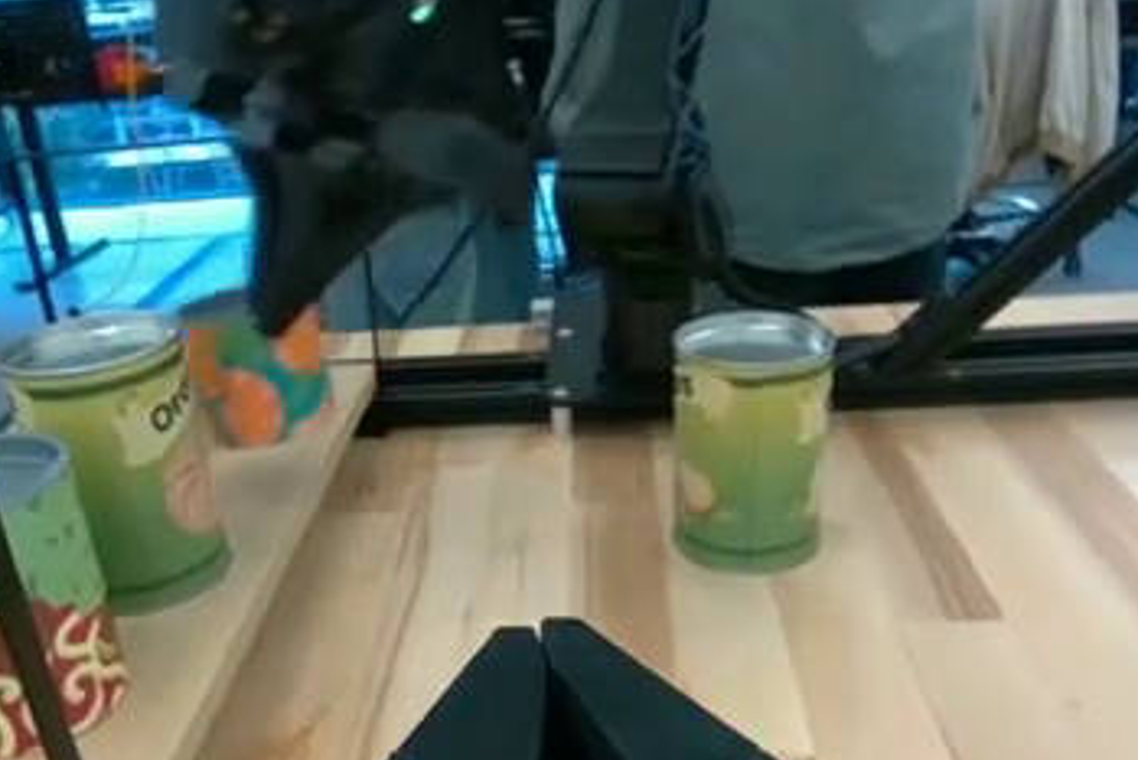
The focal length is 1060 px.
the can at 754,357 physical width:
6.1 centimetres
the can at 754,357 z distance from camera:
44.6 centimetres
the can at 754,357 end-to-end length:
11.4 centimetres
